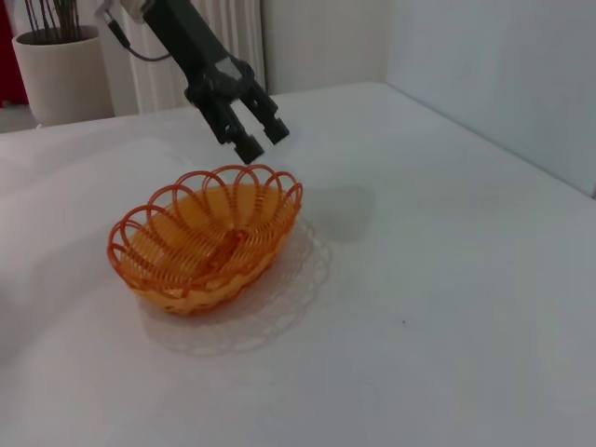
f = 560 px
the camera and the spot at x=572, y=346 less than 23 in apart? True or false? true
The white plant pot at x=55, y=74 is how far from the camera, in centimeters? approximately 193.8 cm
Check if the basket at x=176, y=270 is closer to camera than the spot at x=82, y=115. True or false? true
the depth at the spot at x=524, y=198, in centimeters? approximately 53.5 cm
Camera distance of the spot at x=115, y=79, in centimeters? approximately 196.4 cm
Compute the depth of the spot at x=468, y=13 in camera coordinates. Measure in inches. approximately 25.6 in
